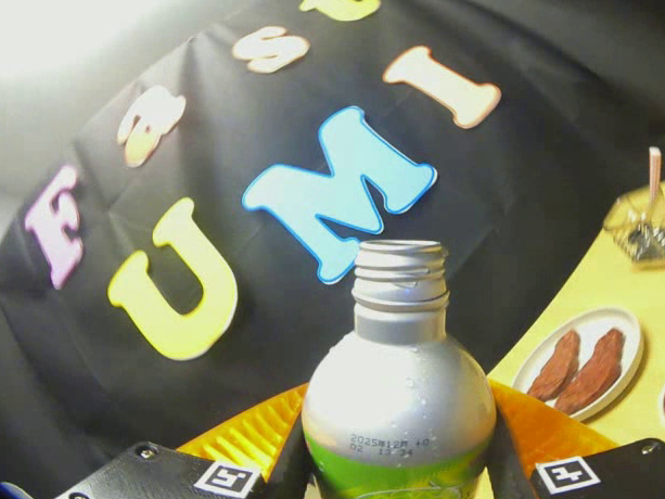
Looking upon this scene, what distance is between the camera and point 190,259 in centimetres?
68.5

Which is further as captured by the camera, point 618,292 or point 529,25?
point 529,25

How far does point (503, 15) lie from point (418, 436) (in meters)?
1.073

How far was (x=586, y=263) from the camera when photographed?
542mm

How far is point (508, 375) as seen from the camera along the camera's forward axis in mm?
498

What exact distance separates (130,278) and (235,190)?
0.325 meters

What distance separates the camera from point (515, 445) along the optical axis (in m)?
0.078

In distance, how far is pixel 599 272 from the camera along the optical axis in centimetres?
48.3

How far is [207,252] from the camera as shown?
684 mm

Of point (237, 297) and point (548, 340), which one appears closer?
point (548, 340)

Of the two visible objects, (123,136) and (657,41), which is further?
(123,136)

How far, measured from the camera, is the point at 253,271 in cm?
66.4

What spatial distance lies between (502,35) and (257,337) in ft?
3.405

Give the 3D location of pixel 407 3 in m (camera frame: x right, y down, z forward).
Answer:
(0.183, -0.864, 0.823)

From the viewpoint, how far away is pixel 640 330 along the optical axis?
0.889 feet

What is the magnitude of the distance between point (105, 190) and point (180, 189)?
0.255 metres

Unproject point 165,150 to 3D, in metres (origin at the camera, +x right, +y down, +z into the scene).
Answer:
(-0.414, -0.265, 0.764)

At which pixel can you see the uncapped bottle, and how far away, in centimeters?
(397,413), 8.5 centimeters
